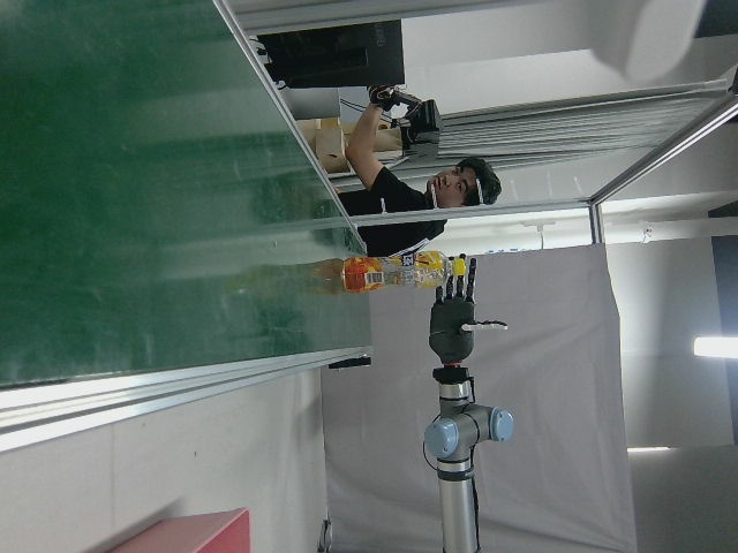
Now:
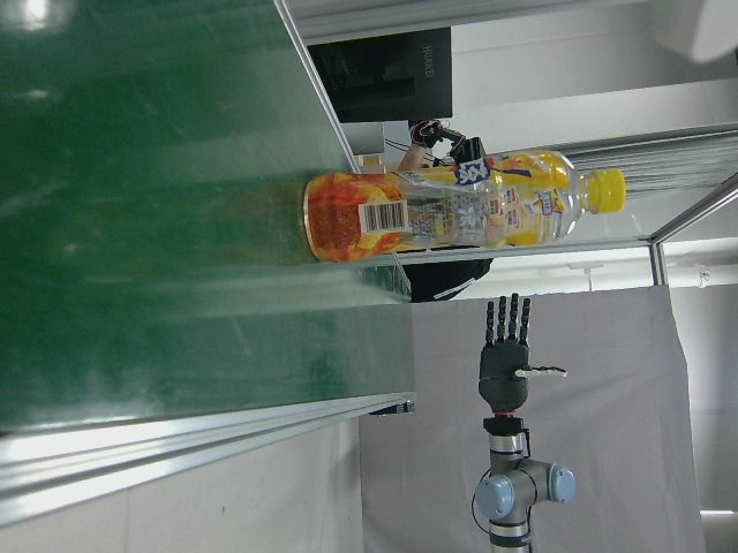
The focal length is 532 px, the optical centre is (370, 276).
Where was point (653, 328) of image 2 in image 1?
[590, 284]
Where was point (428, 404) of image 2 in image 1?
[384, 357]
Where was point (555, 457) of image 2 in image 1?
[500, 402]
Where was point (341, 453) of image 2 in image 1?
[304, 404]
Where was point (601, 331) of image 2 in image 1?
[543, 287]
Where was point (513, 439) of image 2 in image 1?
[460, 387]
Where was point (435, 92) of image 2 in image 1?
[387, 62]
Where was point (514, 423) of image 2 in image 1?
[461, 372]
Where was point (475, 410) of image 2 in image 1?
[427, 362]
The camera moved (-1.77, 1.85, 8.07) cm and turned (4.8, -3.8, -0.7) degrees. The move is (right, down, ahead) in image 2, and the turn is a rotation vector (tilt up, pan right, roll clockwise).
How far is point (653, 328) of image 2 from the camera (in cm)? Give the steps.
Same point in image 1: (590, 284)
Lens distortion: small
Corrected for the turn = (590, 284) rotated by (-4.8, 3.8, 0.7) degrees = (633, 333)
Parallax in x = 633 - 653 = -20 px
Pixels from centre = 633 - 370 = 263 px
Depth = (focal length * move right - pixels from centre * move ahead) / parallax = (532 * (-1.77) - 263 * 8.07) / (-20) = (-941.64 - 2122.41) / (-20) = -3064.05 / (-20) = 153.2 cm
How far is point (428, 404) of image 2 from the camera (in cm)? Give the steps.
Same point in image 1: (384, 357)
Lens distortion: small
Corrected for the turn = (384, 357) rotated by (-4.8, 3.8, 0.7) degrees = (419, 404)
Parallax in x = 419 - 428 = -9 px, too small to triangulate
Depth ~ 159.9 cm
